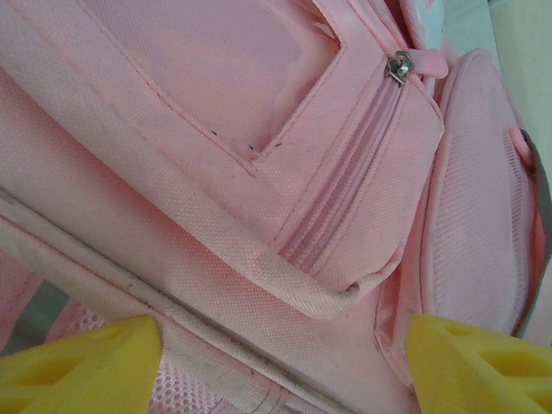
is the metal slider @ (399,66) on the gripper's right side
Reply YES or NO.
YES
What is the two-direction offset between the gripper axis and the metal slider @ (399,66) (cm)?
4.9 centimetres right; 6.1 centimetres up
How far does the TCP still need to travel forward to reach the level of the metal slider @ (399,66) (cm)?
8.4 centimetres
